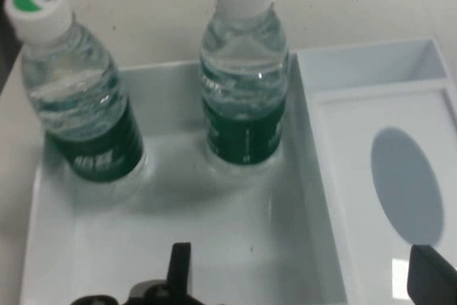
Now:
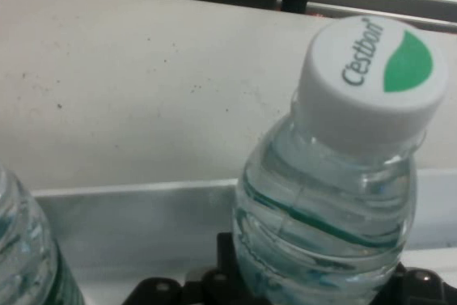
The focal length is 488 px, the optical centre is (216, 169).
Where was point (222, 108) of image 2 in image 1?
hidden
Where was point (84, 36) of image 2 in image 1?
out of view
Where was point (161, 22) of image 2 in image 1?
out of view
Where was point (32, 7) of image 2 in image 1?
out of view
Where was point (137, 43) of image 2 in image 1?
out of view
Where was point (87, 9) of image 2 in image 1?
out of view
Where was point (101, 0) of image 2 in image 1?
out of view
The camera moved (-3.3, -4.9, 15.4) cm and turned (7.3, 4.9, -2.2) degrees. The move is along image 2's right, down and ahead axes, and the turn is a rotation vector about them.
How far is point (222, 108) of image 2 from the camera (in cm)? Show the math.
Match in image 1: hidden, so can't triangulate
Depth by eye: about 33.6 cm
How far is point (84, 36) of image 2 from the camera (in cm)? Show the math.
Match in image 1: out of view, so can't triangulate
Depth by eye: about 38.0 cm
